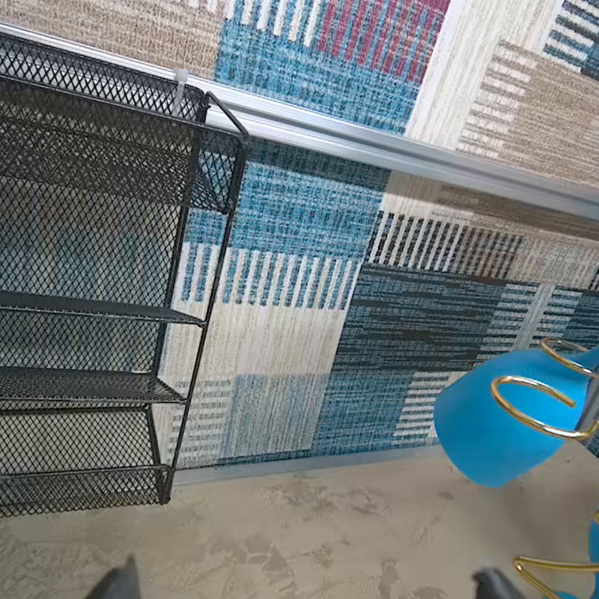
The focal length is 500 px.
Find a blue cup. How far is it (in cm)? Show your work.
Location: (491, 444)
Edge pixels: (447, 455), (577, 372)
Size in pixels = √((577 − 447)² + (455 − 372)²) = 154 px
Real size ≈ 10.9 cm
Distance = focal length × real size ÷ size in pixels = 500 × 10.9 ÷ 154 = 35.4 cm
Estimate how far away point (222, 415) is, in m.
0.603
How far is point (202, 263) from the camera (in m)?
0.516
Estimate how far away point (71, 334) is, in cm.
47.0
